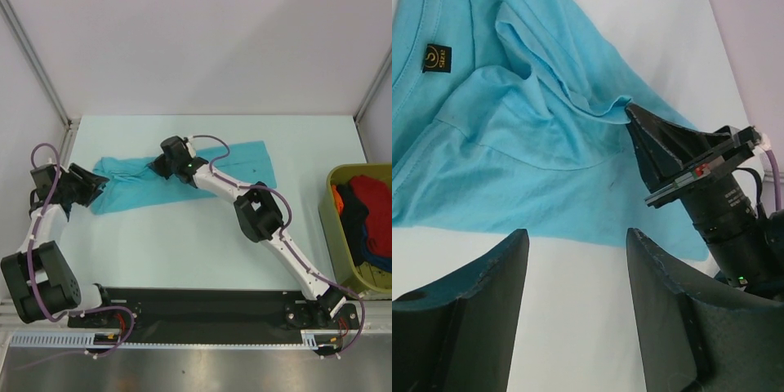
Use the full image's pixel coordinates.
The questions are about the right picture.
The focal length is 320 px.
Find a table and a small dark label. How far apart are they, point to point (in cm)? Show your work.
Table: at (575, 282), depth ≈ 35.7 cm
Small dark label: at (436, 57), depth ≈ 19.7 cm
Offset in the image plane ≈ 20.0 cm
Depth offset = 35.7 - 19.7 = 16.0 cm
Straight-line distance = √(offset in the image plane² + depth offset²) = √(20.0² + 16.0²) = 25.6 cm
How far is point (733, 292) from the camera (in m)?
0.077
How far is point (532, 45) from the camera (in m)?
0.236
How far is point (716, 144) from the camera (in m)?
0.308
